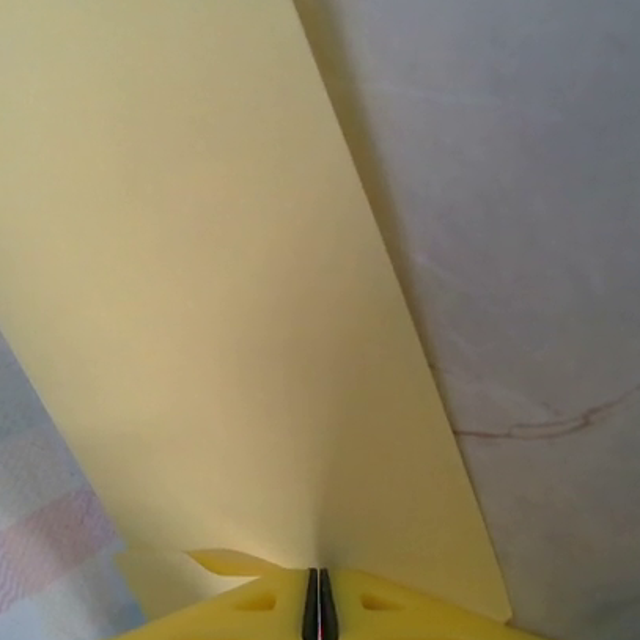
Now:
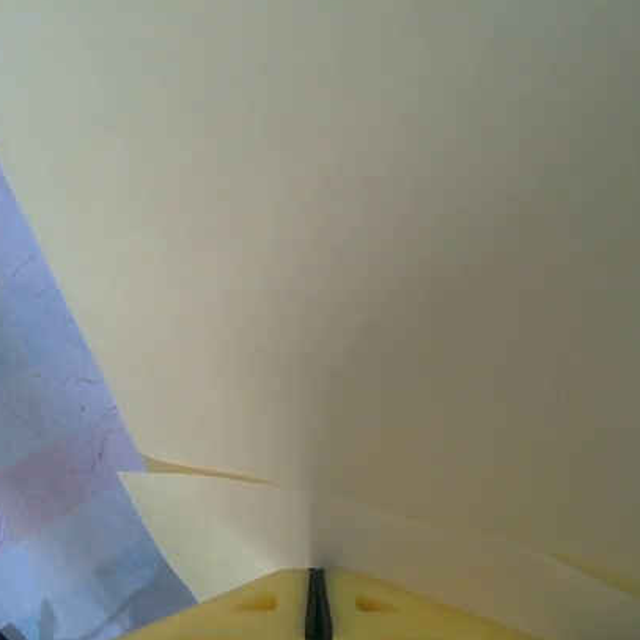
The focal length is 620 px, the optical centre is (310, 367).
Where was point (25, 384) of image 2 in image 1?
[33, 441]
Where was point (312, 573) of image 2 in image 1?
on the gripper
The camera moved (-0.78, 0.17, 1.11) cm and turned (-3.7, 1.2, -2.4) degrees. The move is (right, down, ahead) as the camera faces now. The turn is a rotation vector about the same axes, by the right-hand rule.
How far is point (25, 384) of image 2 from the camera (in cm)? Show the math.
Match in image 1: (33, 441)
Lens distortion: small
Without the rotation = (33, 441) rotated by (3.7, -1.2, 2.4) degrees = (17, 389)
Shift in x = 17 - 25 = -8 px, too small to triangulate
Estimated depth ≈ 15.6 cm
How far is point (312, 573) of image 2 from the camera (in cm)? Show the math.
Match in image 1: it moves with the camera, so can't triangulate
Estimated depth ≈ 8.7 cm
